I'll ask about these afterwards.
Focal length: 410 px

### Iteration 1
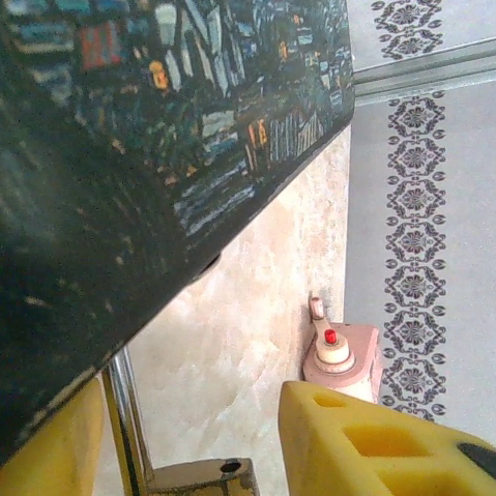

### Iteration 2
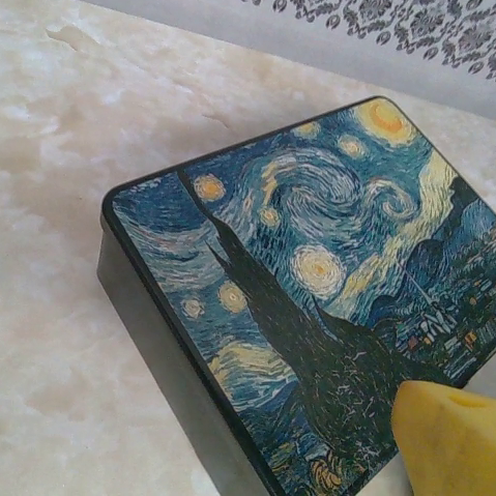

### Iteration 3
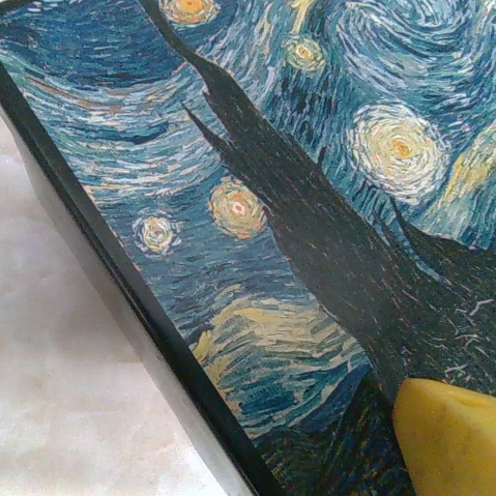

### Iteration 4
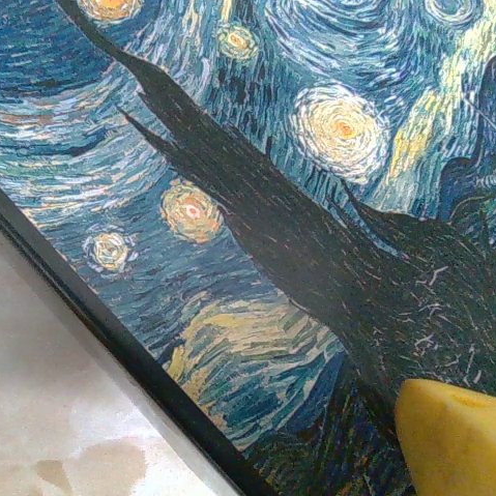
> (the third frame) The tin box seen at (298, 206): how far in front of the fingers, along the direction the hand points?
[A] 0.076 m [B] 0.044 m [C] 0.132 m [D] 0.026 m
[D]
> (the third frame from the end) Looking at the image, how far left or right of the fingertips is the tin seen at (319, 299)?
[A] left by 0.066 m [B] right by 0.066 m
[B]
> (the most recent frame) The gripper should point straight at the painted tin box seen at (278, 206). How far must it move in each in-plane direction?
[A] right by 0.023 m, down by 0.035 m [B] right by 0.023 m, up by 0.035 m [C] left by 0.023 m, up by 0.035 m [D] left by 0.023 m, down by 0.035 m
[B]
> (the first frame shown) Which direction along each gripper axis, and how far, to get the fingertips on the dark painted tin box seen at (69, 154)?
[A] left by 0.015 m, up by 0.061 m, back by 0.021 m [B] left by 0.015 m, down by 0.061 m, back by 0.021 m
[A]
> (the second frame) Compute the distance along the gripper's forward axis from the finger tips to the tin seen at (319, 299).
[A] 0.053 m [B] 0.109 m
[B]
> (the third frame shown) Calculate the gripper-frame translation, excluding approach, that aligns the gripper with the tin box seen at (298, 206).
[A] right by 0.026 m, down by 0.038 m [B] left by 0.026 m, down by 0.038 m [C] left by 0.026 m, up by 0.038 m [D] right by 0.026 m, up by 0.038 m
[D]
